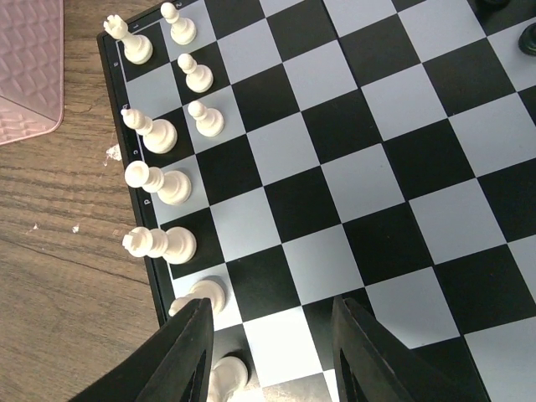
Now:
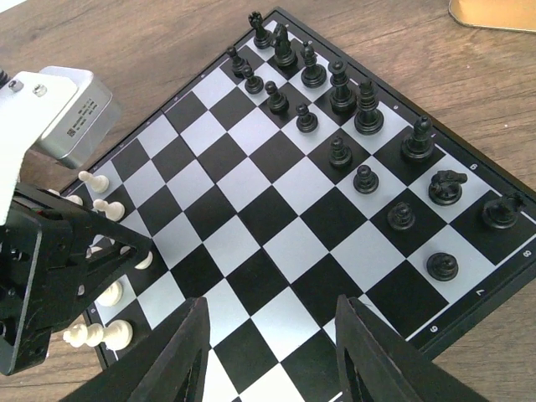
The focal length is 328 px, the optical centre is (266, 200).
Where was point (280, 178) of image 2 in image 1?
[461, 113]
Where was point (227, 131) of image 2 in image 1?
[397, 13]
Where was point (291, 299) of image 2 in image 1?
[430, 285]
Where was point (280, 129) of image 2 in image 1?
[486, 36]
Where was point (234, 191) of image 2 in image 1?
[387, 110]
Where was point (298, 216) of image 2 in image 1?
[475, 178]
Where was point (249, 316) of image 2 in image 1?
[364, 286]
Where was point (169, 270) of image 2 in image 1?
[263, 186]
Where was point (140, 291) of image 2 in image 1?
[216, 200]
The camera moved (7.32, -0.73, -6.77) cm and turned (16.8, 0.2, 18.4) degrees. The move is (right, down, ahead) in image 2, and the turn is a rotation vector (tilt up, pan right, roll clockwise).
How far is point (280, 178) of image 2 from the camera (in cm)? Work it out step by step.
In image 1: (461, 113)
Lens distortion: small
With the camera's turn undone = (461, 113) rotated by (-16.8, -0.2, -18.4) degrees = (428, 157)
Shift in x = 428 - 280 = 148 px
Pixels from centre = 428 - 266 = 162 px
Depth = (focal length * move right - pixels from centre * move ahead) / shift = (328 * 7.32 - 162 * (-6.77)) / 148 = (2400.96 - (-1096.74)) / 148 = 3497.7 / 148 = 23.6 cm
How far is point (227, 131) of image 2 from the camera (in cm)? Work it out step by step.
In image 1: (397, 13)
Lens distortion: small
With the camera's turn undone = (397, 13) rotated by (-16.8, -0.2, -18.4) degrees = (336, 97)
Shift in x = 336 - 227 = 109 px
Pixels from centre = 336 - 266 = 70 px
Depth = (focal length * move right - pixels from centre * move ahead) / shift = (328 * 7.32 - 70 * (-6.77)) / 109 = (2400.96 - (-473.9)) / 109 = 2874.86 / 109 = 26.4 cm
